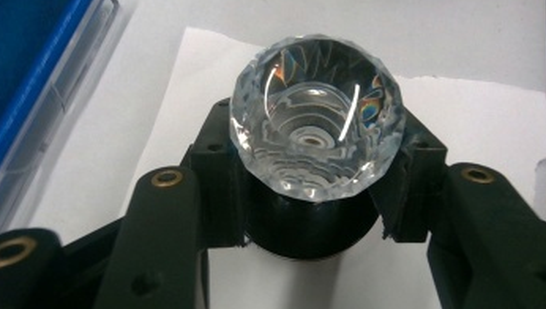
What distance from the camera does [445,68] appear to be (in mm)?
138

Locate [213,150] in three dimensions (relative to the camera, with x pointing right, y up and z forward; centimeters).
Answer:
(-1.4, 0.1, 8.4)

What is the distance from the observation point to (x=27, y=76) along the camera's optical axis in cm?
12.7

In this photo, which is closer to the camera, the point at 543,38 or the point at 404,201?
the point at 404,201

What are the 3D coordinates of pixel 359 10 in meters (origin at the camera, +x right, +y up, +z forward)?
(0.038, 0.064, 0.150)

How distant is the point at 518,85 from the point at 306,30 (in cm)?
9.0

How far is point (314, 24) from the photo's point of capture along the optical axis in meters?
0.148

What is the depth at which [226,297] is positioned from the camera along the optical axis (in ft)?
0.374

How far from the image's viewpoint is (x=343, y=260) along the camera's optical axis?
0.116m

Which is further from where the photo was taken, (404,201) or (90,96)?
(90,96)

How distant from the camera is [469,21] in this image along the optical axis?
14.5 centimetres

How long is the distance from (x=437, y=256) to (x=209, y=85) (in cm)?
10.3

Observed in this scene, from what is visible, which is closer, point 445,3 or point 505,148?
point 505,148

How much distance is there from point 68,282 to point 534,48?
18.0cm

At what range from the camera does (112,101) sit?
0.140 metres

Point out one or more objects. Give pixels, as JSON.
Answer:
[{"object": "faceted crystal knob", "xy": [316, 114]}]

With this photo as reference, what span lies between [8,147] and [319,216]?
0.108 metres

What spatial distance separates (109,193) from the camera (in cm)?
12.8
